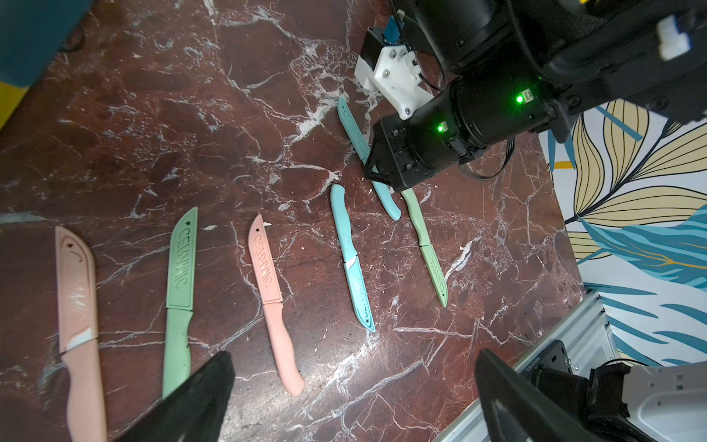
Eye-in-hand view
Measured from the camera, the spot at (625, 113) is 19.0in away.
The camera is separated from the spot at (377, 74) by 9.7in.
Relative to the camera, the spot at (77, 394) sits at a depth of 6.9in.
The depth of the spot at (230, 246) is 9.6in.
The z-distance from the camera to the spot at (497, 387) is 3.2in.
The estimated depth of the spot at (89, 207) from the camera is 7.9in.
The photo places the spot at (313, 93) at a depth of 12.5in.
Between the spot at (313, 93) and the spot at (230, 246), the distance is 8.0in.
